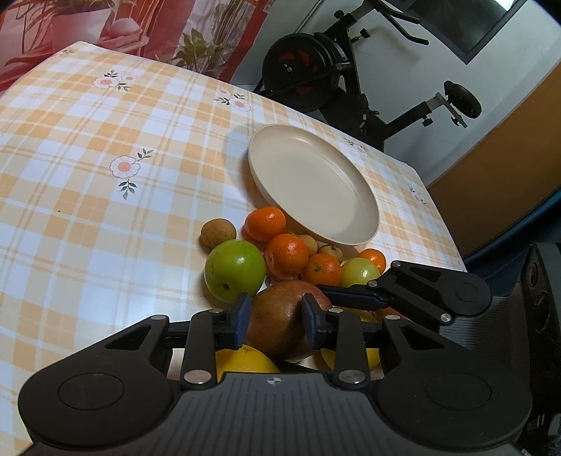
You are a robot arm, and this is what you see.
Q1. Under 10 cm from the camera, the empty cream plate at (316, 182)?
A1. no

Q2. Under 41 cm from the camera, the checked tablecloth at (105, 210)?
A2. yes

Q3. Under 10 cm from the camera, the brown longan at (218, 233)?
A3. no

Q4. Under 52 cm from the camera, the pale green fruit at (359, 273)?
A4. yes

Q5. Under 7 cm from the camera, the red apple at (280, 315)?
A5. no

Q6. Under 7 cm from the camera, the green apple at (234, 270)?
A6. no

